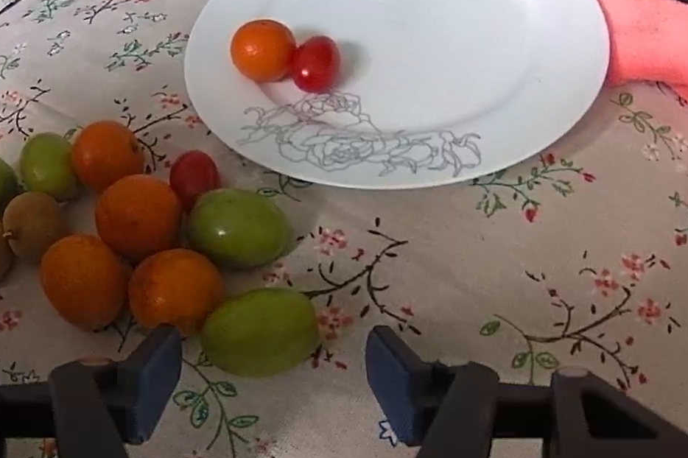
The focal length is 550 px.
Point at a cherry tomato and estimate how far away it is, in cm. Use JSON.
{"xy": [316, 63], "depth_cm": 23.3}
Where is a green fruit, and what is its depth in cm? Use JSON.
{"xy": [261, 332], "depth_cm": 16.2}
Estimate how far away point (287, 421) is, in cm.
16.6
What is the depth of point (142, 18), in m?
0.319
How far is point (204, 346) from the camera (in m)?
0.168
